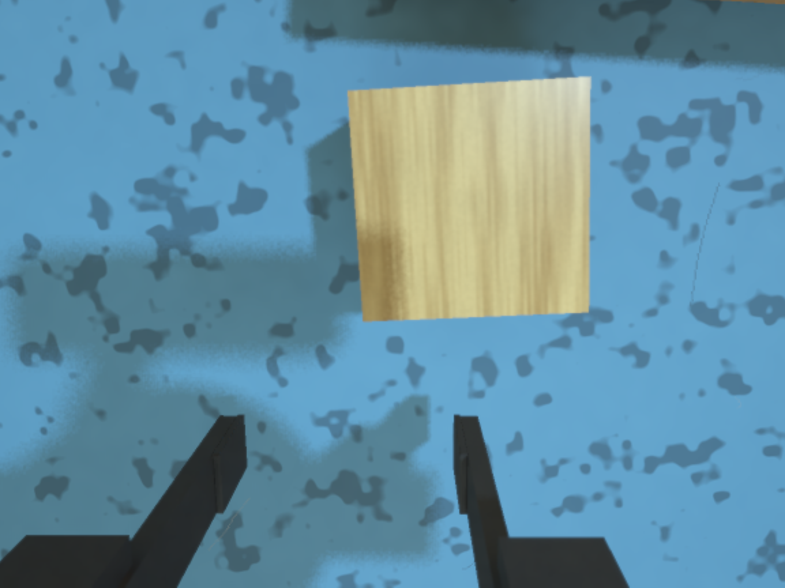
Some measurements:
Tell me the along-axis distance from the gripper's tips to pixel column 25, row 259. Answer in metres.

roughly 0.027 m

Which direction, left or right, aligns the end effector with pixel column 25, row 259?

left

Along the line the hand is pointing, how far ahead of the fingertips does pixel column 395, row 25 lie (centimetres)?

roughly 2.6 cm

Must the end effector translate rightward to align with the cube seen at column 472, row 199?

yes

